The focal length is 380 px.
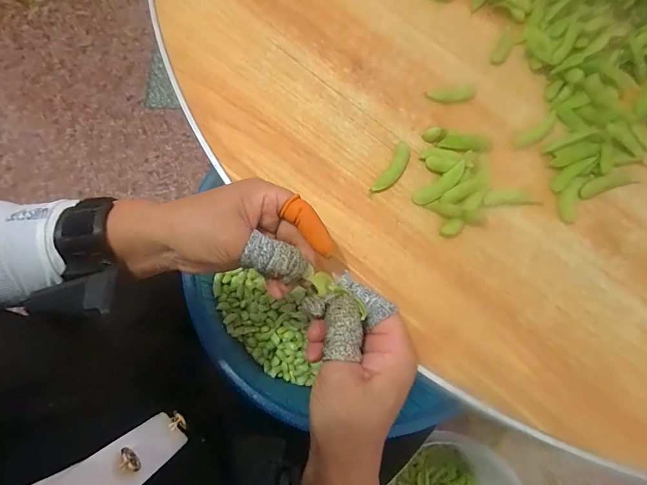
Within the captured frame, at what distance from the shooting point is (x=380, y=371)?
8.81 inches

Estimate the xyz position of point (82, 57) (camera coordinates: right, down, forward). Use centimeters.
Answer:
(-82.4, -63.3, 130.6)

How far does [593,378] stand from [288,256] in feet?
0.839

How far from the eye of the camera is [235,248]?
0.802 feet

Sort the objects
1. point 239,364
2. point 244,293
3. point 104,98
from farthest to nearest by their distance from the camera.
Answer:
1. point 104,98
2. point 244,293
3. point 239,364

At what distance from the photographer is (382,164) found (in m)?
0.334

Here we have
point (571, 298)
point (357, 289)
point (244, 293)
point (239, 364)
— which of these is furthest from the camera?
point (244, 293)

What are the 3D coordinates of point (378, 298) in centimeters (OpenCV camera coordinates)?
(3.6, 3.7, 24.7)

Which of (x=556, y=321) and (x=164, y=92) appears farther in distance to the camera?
(x=164, y=92)

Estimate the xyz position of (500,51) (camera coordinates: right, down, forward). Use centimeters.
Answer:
(17.4, -18.8, 37.5)

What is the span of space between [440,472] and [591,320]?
65.9 cm

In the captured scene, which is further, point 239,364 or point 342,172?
point 239,364

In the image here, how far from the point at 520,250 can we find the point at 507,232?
0.72 inches

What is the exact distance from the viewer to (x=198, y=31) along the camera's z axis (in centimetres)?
36.9

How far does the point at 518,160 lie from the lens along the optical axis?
1.125 ft

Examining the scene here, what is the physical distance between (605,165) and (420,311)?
21.1cm

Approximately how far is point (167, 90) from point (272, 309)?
41.08 inches

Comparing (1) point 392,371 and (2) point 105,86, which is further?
(2) point 105,86

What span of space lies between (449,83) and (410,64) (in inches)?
1.66

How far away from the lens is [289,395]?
46.4cm

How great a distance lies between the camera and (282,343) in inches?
19.40

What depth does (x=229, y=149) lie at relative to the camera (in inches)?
13.22

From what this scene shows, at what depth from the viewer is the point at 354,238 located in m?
0.318
